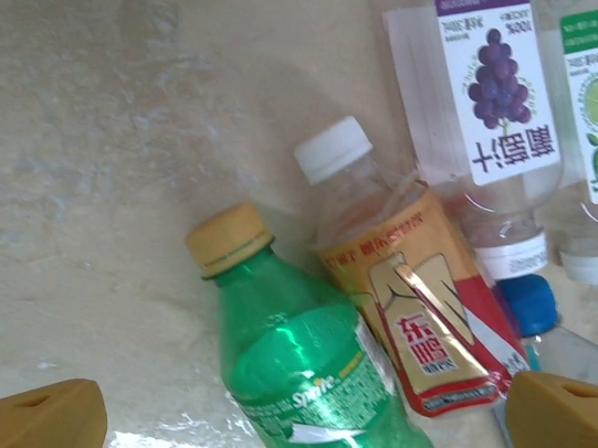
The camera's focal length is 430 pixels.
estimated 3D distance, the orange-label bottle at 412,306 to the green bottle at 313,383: 4.9 cm
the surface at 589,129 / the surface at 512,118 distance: 4.9 cm
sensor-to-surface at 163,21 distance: 18.8 cm
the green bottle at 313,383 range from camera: 14.7 cm
